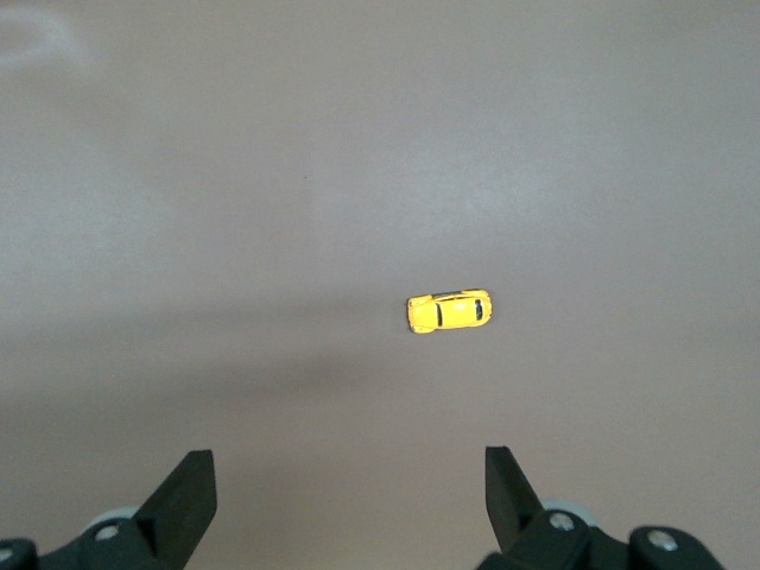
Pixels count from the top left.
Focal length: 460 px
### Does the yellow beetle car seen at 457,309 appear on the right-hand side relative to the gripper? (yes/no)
Yes

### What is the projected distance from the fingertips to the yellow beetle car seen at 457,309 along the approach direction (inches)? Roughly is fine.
17 in

